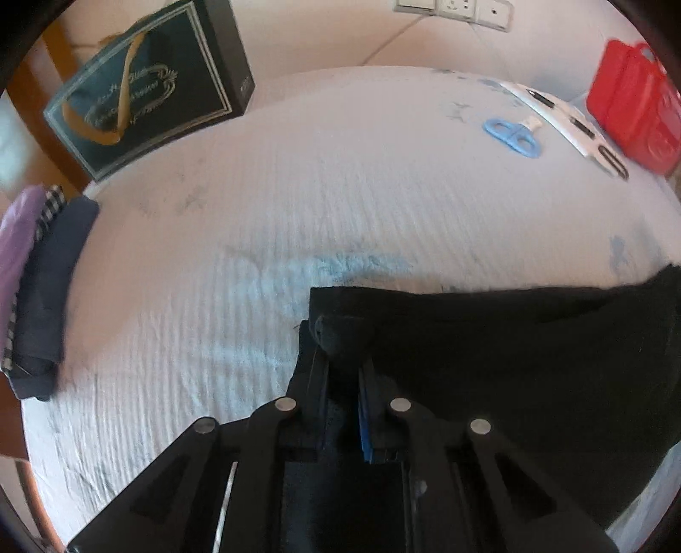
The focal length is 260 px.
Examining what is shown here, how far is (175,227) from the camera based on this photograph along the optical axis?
17.9 centimetres

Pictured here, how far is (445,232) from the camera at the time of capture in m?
0.157

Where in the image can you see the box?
(145, 94)

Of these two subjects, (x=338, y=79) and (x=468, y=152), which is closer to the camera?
(x=468, y=152)

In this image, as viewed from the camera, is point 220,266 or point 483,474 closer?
point 483,474

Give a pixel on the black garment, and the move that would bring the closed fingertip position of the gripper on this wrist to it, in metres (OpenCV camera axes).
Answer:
(532, 340), offset (0.108, -0.004, -0.018)

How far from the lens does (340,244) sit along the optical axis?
15.9 cm

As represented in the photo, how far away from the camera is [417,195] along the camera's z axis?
17.2 cm

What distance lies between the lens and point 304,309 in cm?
14.3

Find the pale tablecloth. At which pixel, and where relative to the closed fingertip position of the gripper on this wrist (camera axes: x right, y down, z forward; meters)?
(341, 204), offset (0.003, -0.089, 0.042)

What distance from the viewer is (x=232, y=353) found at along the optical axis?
13.5cm

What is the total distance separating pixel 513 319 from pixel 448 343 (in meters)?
0.043

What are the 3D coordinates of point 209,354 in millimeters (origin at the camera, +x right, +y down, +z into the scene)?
(-75, 41, 136)

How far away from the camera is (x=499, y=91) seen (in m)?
0.257

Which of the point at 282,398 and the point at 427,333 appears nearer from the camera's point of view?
the point at 282,398

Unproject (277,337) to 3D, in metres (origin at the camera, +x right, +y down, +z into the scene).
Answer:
(-0.032, 0.028, 0.138)

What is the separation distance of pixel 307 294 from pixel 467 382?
0.321ft

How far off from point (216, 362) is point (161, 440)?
0.227ft

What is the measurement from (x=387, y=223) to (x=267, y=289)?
0.086 m

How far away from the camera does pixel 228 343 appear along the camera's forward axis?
0.452 ft
